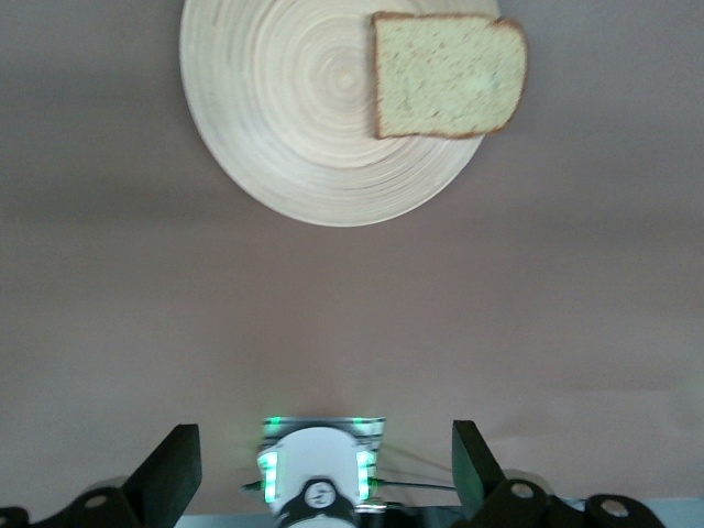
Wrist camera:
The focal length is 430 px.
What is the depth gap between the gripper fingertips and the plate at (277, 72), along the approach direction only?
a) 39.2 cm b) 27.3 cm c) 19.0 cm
b
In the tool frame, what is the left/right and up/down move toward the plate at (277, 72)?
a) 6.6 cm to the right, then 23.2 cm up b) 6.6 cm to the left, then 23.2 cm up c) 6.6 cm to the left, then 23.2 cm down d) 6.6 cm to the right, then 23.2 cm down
b
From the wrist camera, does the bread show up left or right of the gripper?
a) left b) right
b
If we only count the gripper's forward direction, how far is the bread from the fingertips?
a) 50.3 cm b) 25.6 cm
b
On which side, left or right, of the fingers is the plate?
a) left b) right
a
